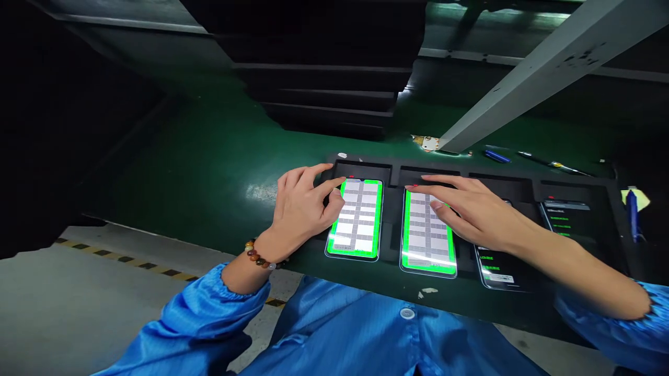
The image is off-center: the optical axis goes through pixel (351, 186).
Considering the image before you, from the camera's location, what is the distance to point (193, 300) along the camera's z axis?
0.671 ft

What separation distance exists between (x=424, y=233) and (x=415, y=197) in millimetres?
77

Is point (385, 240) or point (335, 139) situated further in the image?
point (335, 139)

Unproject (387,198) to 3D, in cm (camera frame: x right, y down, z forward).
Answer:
(6.3, 2.7, 28.2)

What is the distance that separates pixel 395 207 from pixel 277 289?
119.9 centimetres

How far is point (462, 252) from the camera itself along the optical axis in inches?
9.43

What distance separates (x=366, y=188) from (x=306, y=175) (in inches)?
4.18

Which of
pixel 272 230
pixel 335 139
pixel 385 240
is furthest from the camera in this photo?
pixel 335 139

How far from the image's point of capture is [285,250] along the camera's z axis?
0.223 metres

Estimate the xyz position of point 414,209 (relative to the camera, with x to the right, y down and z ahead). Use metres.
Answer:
(0.104, 0.049, 0.266)

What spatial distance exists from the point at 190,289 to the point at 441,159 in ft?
1.549

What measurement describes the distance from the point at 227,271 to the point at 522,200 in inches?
19.41

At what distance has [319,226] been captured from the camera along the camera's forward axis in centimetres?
22.1

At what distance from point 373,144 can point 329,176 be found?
0.418 ft

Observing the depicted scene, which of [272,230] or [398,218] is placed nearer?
[272,230]

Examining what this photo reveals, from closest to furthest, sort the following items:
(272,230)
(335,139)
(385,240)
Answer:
(272,230) → (385,240) → (335,139)

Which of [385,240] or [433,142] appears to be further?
[433,142]

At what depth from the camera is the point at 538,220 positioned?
27.3cm

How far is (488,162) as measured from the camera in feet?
1.009

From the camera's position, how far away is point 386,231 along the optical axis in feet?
0.829

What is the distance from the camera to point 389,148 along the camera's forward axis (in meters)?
0.320

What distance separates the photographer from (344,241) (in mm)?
243

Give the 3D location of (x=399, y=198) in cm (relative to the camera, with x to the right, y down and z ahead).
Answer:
(8.2, 2.8, 28.1)
